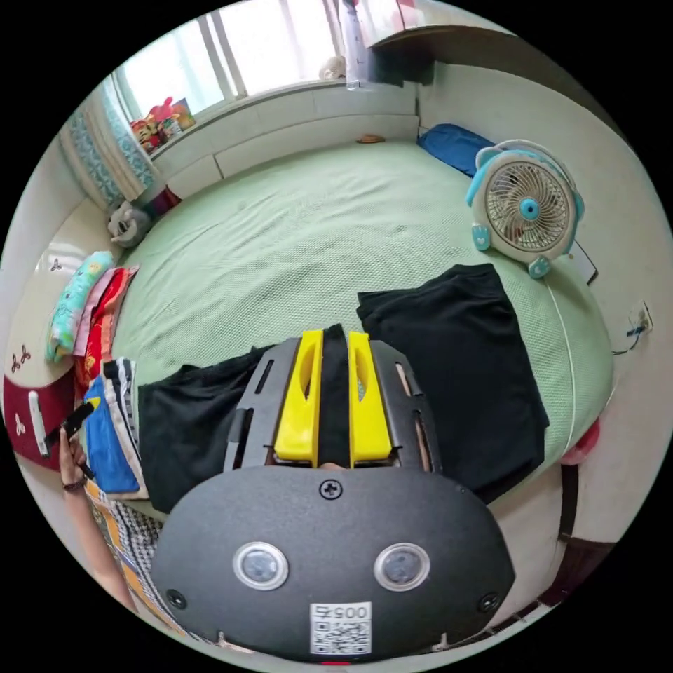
The spot at pixel 229,261 is how far from the camera (mm)? Roughly is fine.
Answer: 457 mm
which is nearer, the spot at pixel 344,293 or the spot at pixel 427,174
Answer: The spot at pixel 344,293
distance camera the spot at pixel 334,396
Report lengths in mm. Roughly is fine.
Answer: 282 mm
The spot at pixel 431,190 is how far from the camera (mm)? Roughly is fine.
Answer: 487 mm
Compute the depth of the spot at pixel 241,272 in camera coordinates. Report lengths in mm. Roughly is fine.
Answer: 428 mm
Depth estimate for the spot at pixel 305,487, please. Report lengths in mm. Roughly is fine.
Answer: 45 mm
